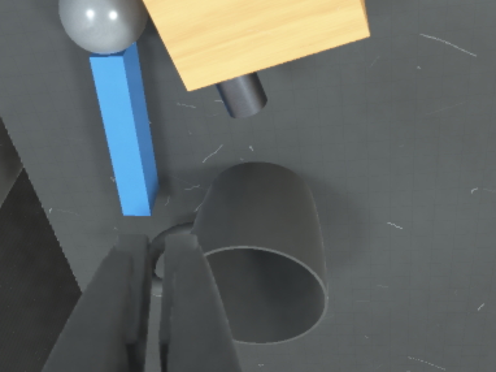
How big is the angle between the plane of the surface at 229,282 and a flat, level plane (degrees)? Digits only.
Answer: 85
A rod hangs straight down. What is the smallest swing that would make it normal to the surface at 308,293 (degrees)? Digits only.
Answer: 87
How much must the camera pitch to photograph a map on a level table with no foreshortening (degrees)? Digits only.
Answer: 41
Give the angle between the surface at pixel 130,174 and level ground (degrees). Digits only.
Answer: 0
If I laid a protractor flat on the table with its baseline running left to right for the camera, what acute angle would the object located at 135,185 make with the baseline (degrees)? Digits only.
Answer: 88
